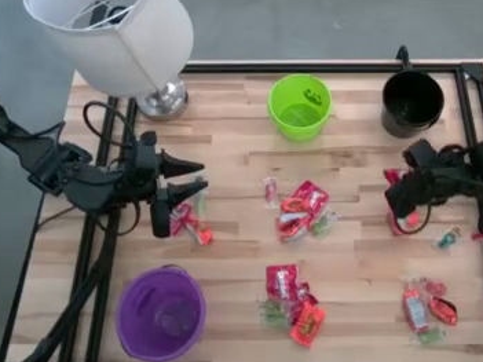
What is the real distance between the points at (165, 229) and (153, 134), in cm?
17.5
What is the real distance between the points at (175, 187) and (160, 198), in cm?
3.1
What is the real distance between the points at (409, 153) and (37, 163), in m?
0.63
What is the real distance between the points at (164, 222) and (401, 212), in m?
0.42
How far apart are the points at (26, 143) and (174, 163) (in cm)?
23.0
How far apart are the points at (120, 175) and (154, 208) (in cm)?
8.3
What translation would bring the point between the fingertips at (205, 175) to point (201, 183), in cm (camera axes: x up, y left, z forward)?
-1.2, 0.3, -2.1
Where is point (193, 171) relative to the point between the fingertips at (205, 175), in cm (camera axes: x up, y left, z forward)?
0.6, 2.3, 0.8
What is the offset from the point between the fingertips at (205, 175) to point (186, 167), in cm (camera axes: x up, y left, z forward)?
1.5, 3.3, -0.5
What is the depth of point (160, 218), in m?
0.67
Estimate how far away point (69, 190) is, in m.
0.61
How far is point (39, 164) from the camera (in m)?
0.68
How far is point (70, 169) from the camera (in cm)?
61.5
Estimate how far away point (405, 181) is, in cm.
85.7
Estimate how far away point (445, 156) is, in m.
0.88
